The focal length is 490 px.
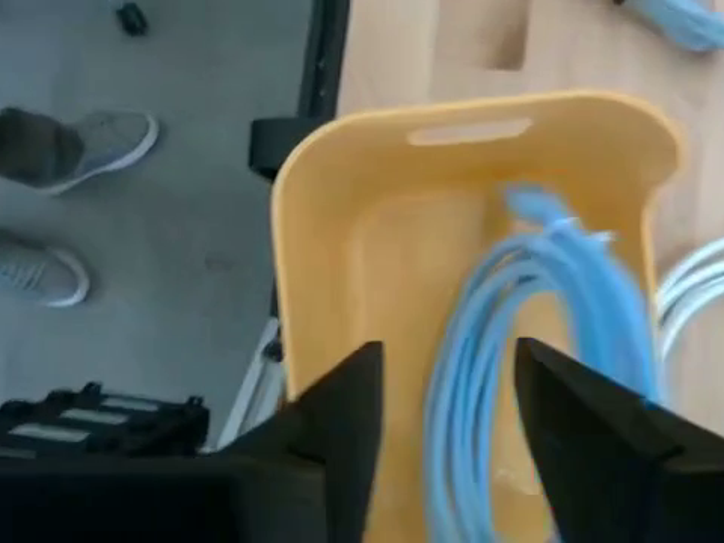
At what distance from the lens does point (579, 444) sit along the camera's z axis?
0.236ft

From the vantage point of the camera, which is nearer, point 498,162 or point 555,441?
point 555,441

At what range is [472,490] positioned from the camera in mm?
180

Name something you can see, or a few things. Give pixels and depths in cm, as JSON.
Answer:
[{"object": "yellow bin", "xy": [355, 227], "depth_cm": 22.8}]

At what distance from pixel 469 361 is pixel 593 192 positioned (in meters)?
0.09

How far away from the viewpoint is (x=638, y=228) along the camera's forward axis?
0.571ft

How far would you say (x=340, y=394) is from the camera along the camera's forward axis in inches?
3.01

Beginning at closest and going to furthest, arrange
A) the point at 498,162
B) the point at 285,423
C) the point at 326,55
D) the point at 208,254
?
the point at 285,423
the point at 498,162
the point at 326,55
the point at 208,254

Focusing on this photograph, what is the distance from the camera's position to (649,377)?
0.15m

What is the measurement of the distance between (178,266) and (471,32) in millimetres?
844

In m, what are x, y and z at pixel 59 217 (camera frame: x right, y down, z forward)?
(-0.593, -0.105, 1.006)

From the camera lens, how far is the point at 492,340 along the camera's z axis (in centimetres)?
18.8

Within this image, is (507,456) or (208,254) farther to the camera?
(208,254)

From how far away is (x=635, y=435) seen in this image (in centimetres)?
6.0

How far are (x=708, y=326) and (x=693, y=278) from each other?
1.10 inches

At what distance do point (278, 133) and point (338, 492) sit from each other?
197 mm

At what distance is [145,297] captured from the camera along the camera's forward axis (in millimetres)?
973

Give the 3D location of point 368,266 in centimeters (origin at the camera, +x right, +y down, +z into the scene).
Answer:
(0.4, -0.2, 22.9)
